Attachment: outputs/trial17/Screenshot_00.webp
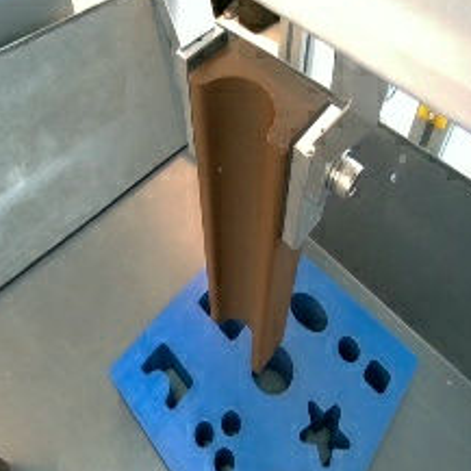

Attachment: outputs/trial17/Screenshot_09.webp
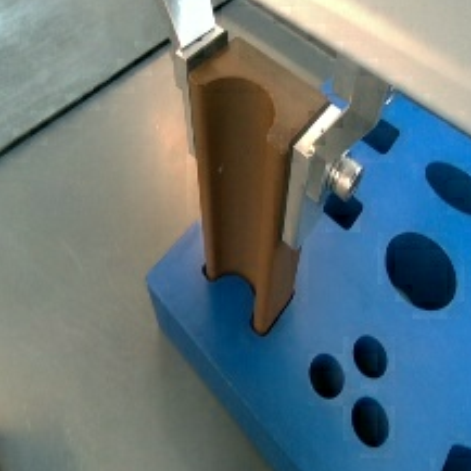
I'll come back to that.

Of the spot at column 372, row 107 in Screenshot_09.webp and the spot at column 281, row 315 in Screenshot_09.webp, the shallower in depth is the spot at column 372, row 107 in Screenshot_09.webp.
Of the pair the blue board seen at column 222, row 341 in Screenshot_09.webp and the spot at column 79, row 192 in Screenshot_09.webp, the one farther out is the spot at column 79, row 192 in Screenshot_09.webp.
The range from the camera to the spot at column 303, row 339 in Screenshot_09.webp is 7 inches.
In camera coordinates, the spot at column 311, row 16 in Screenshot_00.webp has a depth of 3 inches.
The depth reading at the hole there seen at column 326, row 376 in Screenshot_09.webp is 8 inches.
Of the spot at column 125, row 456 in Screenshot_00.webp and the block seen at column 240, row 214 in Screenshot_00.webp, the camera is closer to the block seen at column 240, row 214 in Screenshot_00.webp.
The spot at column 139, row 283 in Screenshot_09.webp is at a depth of 10 inches.
